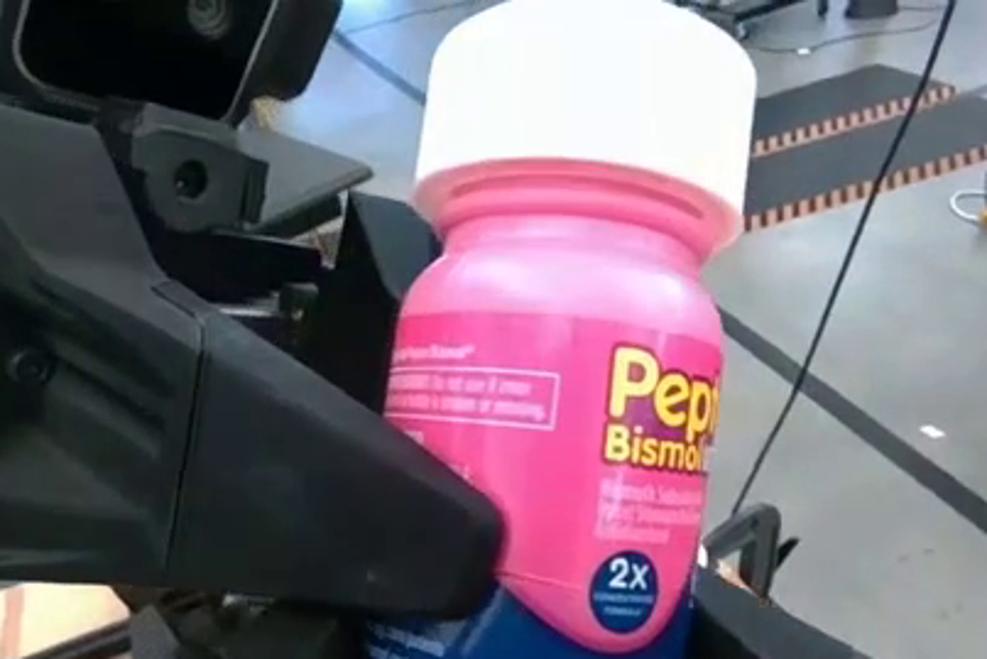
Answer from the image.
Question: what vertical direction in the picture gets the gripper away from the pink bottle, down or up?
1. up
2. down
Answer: 2. down

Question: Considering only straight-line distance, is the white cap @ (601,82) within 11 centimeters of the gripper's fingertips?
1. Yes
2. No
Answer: 1. Yes

